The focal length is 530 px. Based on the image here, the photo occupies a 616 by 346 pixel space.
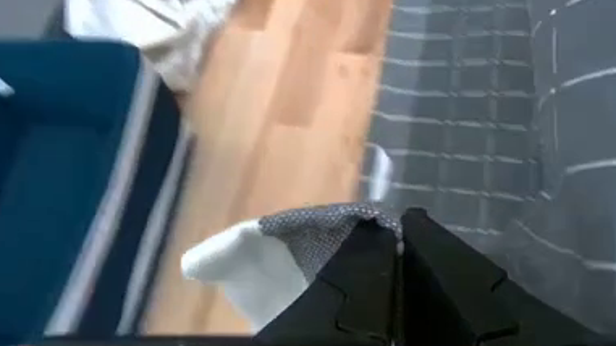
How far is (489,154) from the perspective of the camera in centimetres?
42.4

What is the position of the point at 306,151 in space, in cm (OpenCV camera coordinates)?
(-0.1, -2.1, 48.7)

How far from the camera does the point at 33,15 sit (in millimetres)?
2012

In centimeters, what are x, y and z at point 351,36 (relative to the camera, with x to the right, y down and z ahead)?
(4.4, -13.8, 52.0)

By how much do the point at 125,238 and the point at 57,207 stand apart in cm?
16.7

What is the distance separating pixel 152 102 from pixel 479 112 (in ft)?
0.905

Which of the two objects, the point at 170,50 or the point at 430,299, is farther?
the point at 170,50

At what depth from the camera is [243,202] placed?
488 millimetres

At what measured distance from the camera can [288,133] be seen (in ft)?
1.641

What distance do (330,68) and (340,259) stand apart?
17.60 inches

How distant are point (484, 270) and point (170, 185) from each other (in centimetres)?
45.2

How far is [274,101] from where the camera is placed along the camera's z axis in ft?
1.711

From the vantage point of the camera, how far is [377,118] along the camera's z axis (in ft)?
1.550

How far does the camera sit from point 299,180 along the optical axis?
0.477m

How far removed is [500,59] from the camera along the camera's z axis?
0.453 meters

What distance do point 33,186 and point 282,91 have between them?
0.296 meters

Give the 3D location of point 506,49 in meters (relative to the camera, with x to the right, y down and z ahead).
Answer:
(0.178, -0.111, 0.454)

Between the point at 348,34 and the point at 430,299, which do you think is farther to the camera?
the point at 348,34

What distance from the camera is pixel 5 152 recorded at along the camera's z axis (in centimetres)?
59.9

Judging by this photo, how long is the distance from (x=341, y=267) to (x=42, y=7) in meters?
2.278
